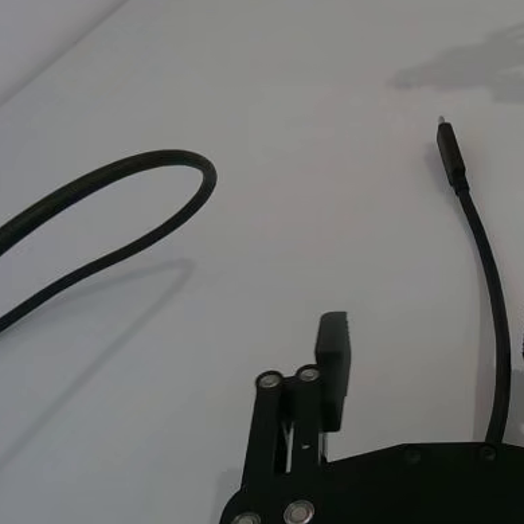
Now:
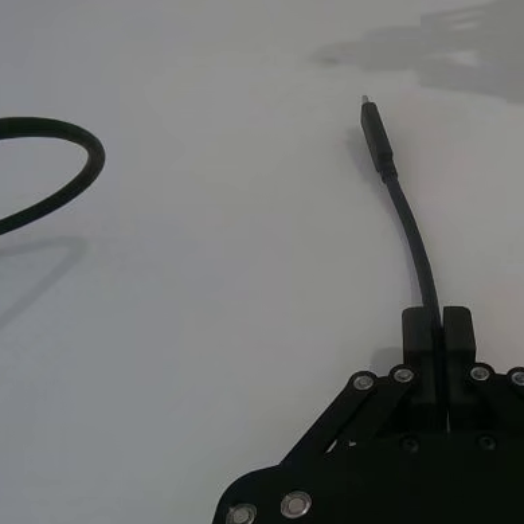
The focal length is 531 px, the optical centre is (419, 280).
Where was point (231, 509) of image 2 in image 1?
on the gripper
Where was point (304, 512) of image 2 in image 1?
on the gripper
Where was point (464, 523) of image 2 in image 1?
on the gripper
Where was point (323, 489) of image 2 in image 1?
on the gripper
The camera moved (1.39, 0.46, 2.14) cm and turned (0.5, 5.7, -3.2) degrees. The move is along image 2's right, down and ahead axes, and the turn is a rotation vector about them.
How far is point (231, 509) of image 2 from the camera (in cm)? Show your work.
In image 1: it moves with the camera, so can't triangulate
Estimated depth ~ 9.6 cm
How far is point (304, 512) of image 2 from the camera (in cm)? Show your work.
In image 1: it moves with the camera, so can't triangulate
Estimated depth ~ 9.5 cm
